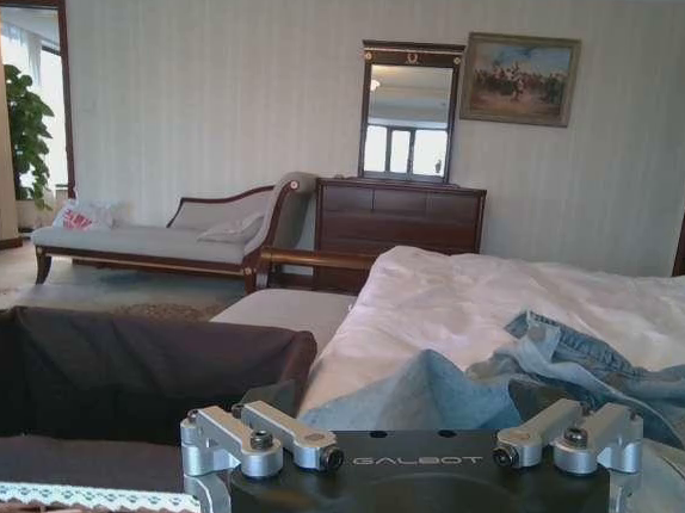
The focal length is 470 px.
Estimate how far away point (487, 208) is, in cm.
364.1
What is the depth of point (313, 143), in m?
3.637
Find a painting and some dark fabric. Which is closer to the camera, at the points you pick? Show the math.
Painting: pixel (517, 78), depth ≈ 343.6 cm
Dark fabric: pixel (82, 376), depth ≈ 63.6 cm
Compare the depths: 63.6 < 343.6
Closer: dark fabric
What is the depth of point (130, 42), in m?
3.580
